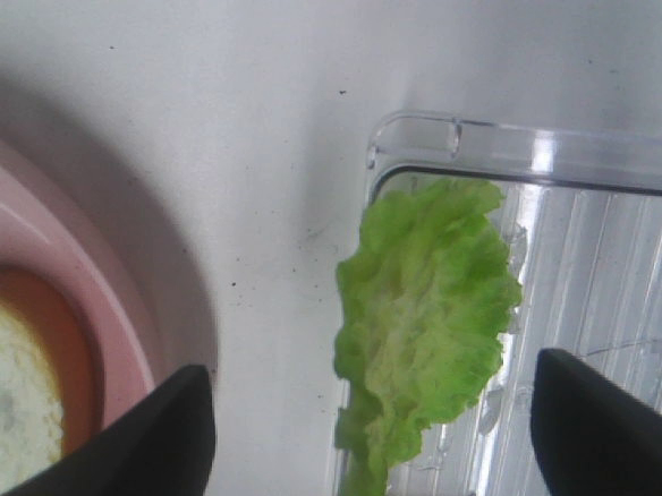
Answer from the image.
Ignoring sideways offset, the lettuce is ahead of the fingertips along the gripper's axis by 61 millimeters.
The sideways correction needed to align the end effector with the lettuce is 22 millimeters to the right.
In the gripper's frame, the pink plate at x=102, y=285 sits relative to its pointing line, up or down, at 7 millimeters up.
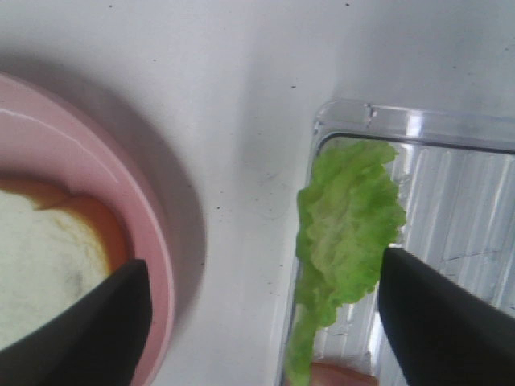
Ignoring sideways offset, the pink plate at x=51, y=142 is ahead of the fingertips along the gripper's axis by 98 millimeters.
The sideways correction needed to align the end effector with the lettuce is 48 millimeters to the right.
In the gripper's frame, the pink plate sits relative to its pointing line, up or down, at 16 millimeters up.
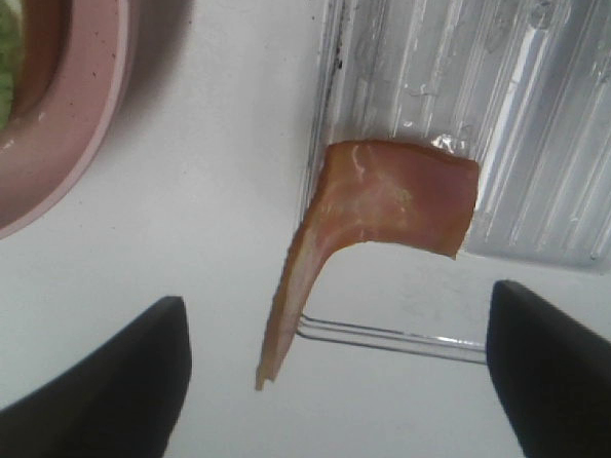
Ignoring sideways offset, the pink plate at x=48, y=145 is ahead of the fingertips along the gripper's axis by 77 millimeters.
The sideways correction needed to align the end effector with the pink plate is 97 millimeters to the left.
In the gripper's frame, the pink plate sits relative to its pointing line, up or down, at 22 millimeters up.
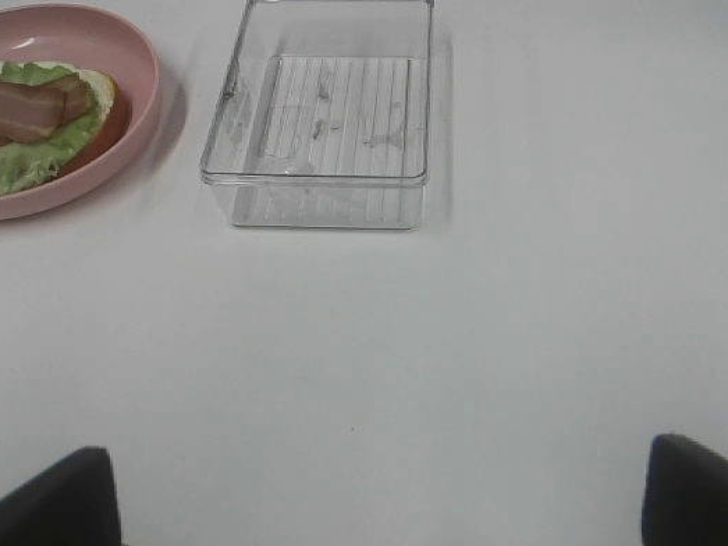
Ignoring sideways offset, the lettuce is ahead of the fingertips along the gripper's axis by 345 millimeters.
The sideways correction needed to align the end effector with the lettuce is 221 millimeters to the left.
